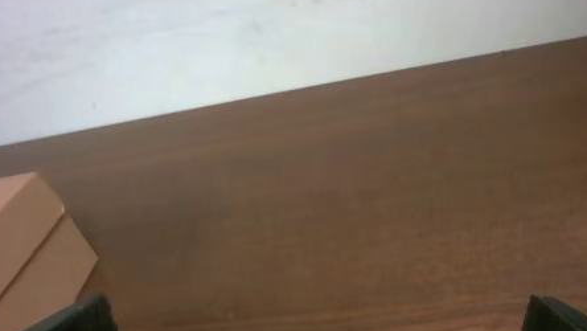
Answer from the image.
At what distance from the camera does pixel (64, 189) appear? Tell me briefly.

Relative to the camera, pixel (64, 189) sits at a depth of 528mm.

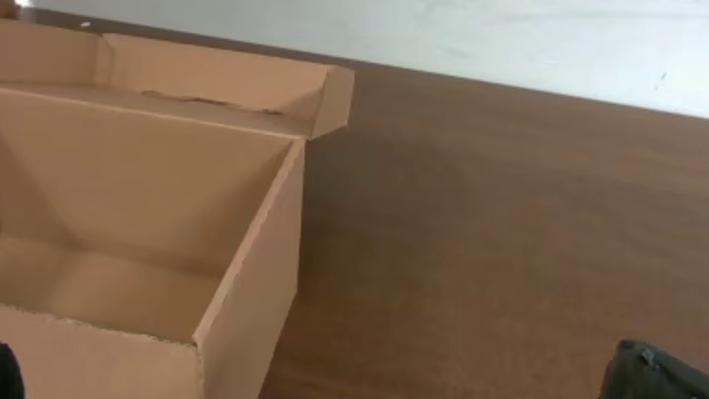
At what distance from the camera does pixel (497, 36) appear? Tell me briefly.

Relative to the camera, pixel (497, 36) sits at a depth of 584mm.

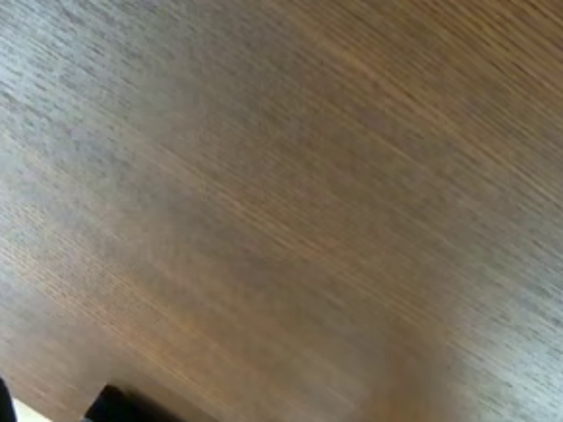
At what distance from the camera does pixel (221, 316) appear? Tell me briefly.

Relative to the camera, pixel (221, 316) sits at a depth of 274mm.

